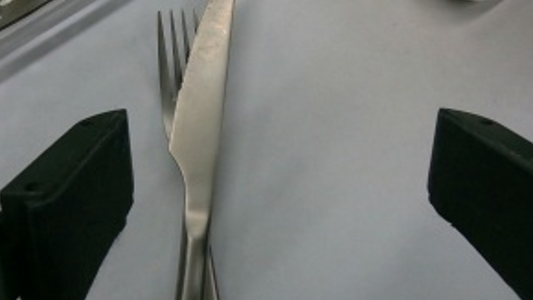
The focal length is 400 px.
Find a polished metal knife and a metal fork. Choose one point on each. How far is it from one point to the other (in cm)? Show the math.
Polished metal knife: at (193, 144), depth ≈ 16.4 cm
Metal fork: at (170, 81), depth ≈ 18.8 cm
Difference across the image ≈ 3.1 cm
Depth difference = 18.8 - 16.4 = 2.4 cm
Total distance = √(difference across the image² + depth difference²) = √(3.1² + 2.4²) = 3.9 cm
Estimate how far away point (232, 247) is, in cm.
16.6
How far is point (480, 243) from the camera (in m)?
0.081
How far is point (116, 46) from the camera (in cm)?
19.8
